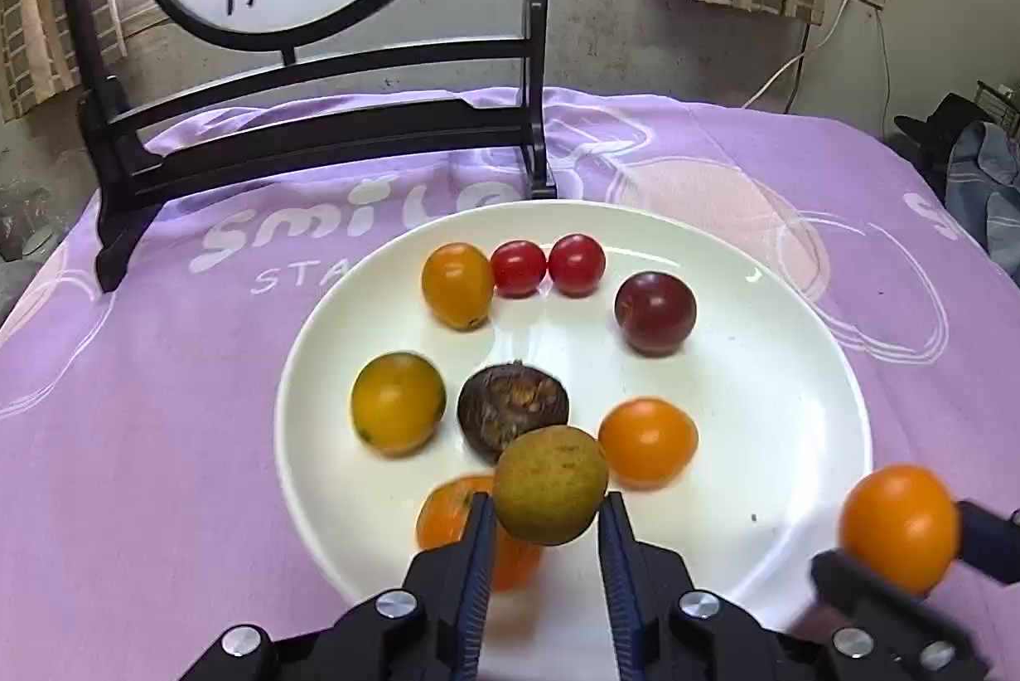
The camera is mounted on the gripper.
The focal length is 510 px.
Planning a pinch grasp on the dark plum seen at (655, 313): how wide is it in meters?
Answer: 0.040
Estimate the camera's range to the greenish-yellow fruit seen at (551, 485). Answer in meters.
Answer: 0.111
